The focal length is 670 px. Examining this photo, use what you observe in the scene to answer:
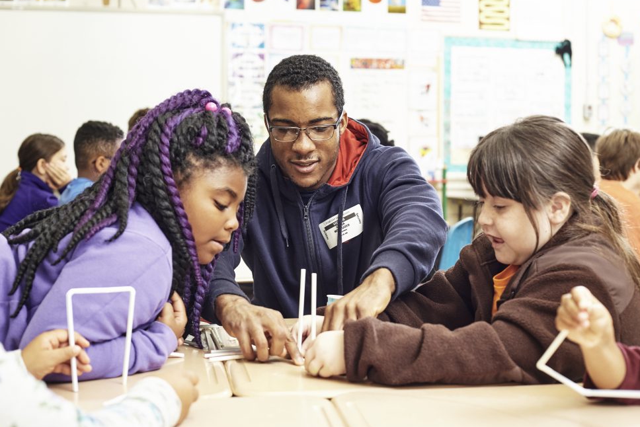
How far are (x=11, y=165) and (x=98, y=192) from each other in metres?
3.64

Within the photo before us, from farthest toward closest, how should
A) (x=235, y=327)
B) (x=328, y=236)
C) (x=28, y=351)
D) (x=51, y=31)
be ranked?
(x=51, y=31), (x=328, y=236), (x=235, y=327), (x=28, y=351)

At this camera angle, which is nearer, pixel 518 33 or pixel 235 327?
pixel 235 327

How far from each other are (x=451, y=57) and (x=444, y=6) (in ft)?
1.26

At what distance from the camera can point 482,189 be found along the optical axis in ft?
4.36

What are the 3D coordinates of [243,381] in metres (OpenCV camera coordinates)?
(-0.12, 0.27, 1.07)

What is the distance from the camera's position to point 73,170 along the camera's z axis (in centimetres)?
450

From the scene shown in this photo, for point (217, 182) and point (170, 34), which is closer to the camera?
point (217, 182)

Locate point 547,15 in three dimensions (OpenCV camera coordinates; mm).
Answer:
(1771, -1540, 5196)

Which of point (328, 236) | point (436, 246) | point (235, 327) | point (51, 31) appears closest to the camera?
point (235, 327)

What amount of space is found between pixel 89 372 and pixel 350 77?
13.5ft

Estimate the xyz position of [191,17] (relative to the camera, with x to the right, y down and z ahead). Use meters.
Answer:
(-0.89, -1.36, 4.62)

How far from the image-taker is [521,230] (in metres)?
1.27

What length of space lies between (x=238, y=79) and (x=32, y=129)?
4.69 feet

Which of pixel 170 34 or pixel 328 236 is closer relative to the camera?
pixel 328 236

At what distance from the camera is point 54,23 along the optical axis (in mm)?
4482

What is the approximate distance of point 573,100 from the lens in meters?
5.27

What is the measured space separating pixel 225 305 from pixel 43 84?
368cm

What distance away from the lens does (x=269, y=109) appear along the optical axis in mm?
1819

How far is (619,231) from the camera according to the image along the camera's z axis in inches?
51.0

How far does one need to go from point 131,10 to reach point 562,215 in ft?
13.1

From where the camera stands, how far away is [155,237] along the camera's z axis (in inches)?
45.8

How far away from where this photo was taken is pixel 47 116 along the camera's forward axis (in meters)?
4.50
